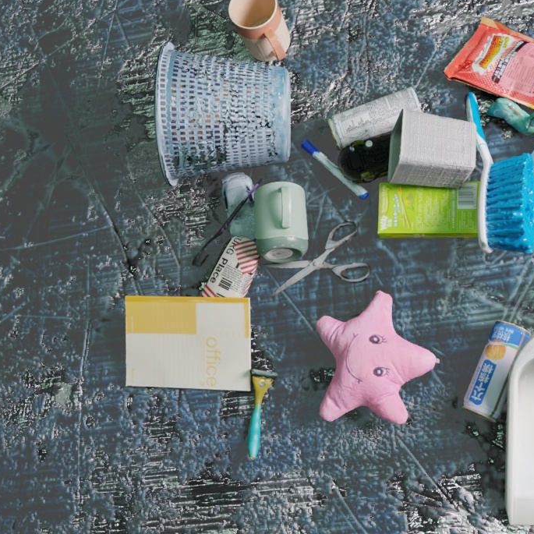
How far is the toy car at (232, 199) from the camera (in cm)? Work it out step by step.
Edges: (237, 172), (239, 236)
Physical size ≈ 10.5 cm
Apparent size = √((239 − 237)² + (236 − 172)²) = 64 px
Focal length ≈ 720 px
Distance from the camera = focal length × physical size / apparent size = 720 × 10.5 / 64 = 118.1 cm
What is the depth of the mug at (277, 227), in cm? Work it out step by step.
Edges: (281, 181), (281, 262)
Physical size ≈ 12.5 cm
Apparent size = 262 − 181 = 81 px
Distance from the camera = focal length × physical size / apparent size = 720 × 12.5 / 81 = 111.1 cm
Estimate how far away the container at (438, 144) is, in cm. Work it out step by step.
Edges: (389, 148), (476, 148)
Physical size ≈ 12.9 cm
Apparent size = 476 − 389 = 87 px
Distance from the camera = focal length × physical size / apparent size = 720 × 12.9 / 87 = 106.8 cm
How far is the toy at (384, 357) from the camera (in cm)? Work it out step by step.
Edges: (380, 290), (380, 417)
Physical size ≈ 18.3 cm
Apparent size = 417 − 290 = 127 px
Distance from the camera = focal length × physical size / apparent size = 720 × 18.3 / 127 = 103.7 cm
